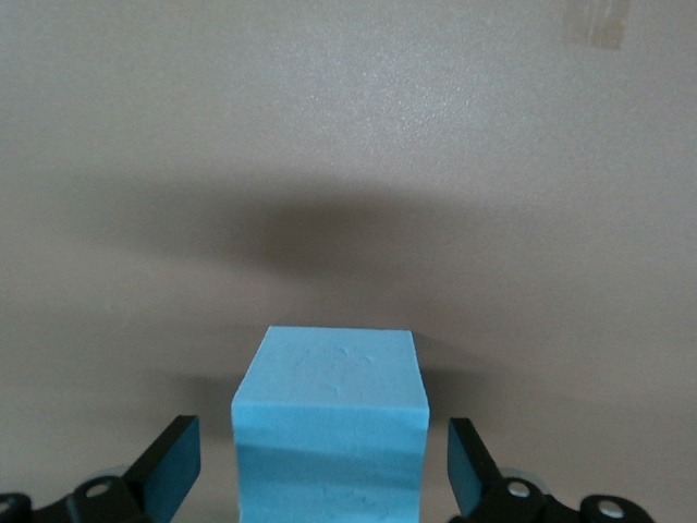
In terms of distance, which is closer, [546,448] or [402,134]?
[402,134]

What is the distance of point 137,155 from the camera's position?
0.544ft

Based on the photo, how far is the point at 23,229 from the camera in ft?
0.574

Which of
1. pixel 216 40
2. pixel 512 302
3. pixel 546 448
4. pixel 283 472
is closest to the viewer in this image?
pixel 283 472

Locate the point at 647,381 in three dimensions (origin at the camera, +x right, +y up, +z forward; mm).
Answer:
(135, -53, 191)

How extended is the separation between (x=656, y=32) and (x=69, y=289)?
0.253 metres

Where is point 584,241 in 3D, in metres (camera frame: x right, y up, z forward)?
(0.096, 0.010, 0.173)

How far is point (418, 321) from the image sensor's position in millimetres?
184

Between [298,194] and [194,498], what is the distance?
0.539 feet

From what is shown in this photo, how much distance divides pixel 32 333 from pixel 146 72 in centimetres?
12.7

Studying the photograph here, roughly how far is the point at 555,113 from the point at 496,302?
78 millimetres

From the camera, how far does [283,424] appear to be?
12.8 centimetres

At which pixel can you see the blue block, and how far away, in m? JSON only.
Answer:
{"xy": [332, 437], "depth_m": 0.129}

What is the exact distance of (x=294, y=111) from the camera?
16.0cm

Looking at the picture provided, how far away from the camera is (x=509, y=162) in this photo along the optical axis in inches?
6.49

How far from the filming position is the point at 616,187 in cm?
16.7

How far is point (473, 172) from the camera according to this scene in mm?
166

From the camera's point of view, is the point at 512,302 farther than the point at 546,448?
No
